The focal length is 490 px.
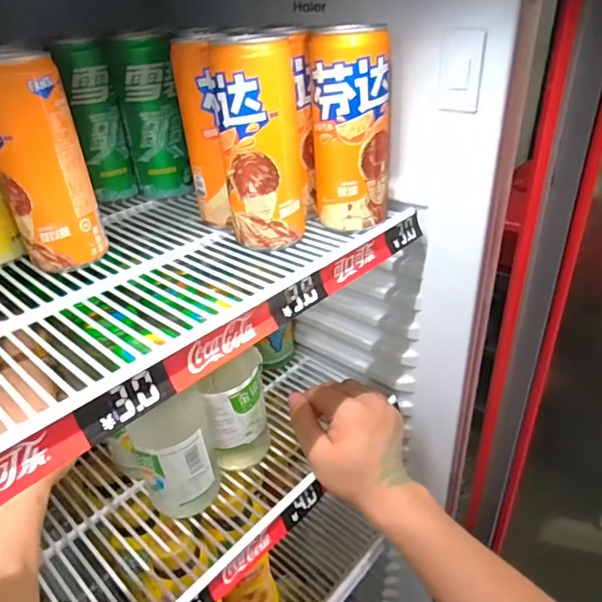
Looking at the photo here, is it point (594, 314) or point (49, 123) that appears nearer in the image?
point (49, 123)

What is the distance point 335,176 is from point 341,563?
25.87 inches

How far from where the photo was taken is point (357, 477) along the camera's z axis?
41.6 cm

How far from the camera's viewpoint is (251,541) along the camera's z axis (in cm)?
39.6

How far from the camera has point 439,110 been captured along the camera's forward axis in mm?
372

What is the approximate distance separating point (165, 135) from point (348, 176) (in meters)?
0.195

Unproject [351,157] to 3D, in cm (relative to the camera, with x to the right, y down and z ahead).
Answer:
(3.7, -10.5, 36.1)

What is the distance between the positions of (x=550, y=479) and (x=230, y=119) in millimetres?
1524

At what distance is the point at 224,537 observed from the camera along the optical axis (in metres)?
0.491

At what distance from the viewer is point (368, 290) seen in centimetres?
48.6

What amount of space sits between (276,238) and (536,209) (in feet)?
0.640

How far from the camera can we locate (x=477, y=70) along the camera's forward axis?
13.44 inches

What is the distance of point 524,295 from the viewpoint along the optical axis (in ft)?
1.315

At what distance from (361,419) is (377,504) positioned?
71 millimetres

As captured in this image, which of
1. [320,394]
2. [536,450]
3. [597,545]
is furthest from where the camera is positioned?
[536,450]

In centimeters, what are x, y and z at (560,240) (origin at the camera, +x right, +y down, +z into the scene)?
(19.2, -4.5, 36.4)

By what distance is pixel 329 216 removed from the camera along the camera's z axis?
39.2 centimetres

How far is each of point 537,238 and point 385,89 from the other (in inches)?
6.22

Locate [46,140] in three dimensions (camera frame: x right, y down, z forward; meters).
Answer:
(-0.169, -0.107, 0.327)

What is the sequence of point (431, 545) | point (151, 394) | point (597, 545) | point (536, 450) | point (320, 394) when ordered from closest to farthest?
point (151, 394) → point (431, 545) → point (320, 394) → point (597, 545) → point (536, 450)

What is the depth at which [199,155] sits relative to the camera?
38.8cm

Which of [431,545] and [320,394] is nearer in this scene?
[431,545]

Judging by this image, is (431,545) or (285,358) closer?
(431,545)
